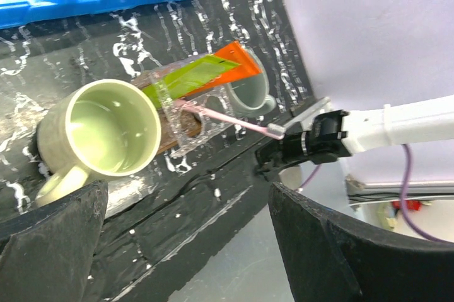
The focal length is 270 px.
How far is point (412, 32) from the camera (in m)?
0.598
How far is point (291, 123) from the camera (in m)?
0.651
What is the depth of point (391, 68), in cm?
65.2
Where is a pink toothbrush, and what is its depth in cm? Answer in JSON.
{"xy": [275, 131], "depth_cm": 32.4}
